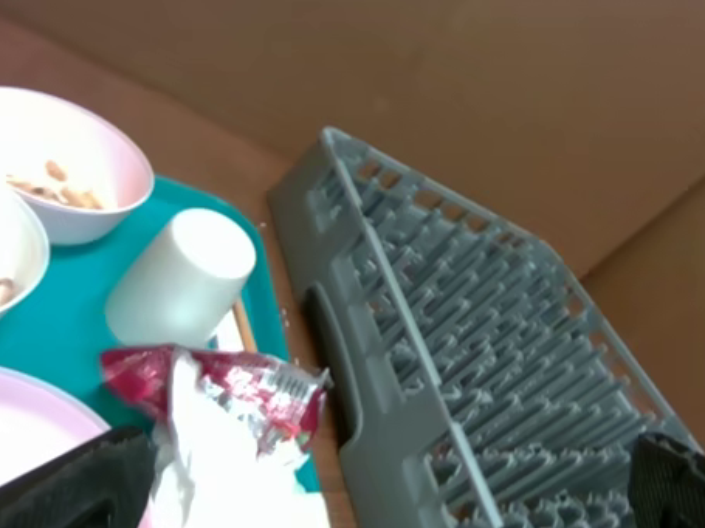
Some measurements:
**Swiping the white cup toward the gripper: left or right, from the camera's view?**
right

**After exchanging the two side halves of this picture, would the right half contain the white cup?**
yes

